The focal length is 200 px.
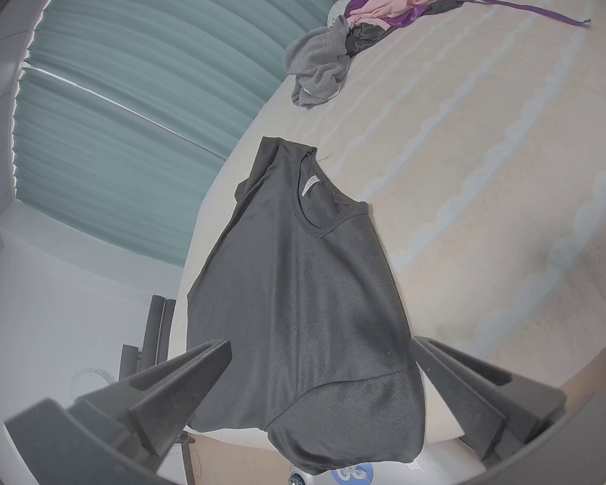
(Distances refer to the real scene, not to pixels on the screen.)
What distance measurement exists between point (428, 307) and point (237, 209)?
1.427 ft

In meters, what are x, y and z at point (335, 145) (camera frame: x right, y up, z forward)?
(0.045, 0.140, 0.263)

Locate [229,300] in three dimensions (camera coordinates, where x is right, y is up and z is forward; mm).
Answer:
(-135, -105, 343)

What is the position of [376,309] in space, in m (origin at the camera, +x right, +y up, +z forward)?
(0.051, -0.047, 0.128)

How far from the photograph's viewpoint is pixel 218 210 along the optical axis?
2.418 feet

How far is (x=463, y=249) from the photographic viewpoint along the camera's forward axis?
0.103 meters

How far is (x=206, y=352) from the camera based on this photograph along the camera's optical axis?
2.97 inches

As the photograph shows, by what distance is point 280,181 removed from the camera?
1.121 feet

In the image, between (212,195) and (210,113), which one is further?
(210,113)

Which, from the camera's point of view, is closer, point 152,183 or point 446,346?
point 446,346

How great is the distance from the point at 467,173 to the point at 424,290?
93 millimetres

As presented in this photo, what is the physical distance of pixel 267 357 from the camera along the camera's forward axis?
20.5cm

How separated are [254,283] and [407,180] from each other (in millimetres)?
240

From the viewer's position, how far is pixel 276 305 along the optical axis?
0.224m

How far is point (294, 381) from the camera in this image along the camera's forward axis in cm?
16.1

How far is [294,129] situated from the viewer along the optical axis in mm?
425

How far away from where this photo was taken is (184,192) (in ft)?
5.846

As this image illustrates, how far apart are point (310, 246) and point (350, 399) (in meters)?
0.150

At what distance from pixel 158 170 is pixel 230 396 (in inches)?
79.48

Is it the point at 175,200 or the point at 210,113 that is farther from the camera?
the point at 175,200

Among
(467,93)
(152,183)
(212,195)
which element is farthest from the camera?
(152,183)

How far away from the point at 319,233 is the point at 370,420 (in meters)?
0.172

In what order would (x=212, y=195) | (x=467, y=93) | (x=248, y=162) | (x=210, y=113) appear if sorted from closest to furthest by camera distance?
(x=467, y=93)
(x=248, y=162)
(x=212, y=195)
(x=210, y=113)
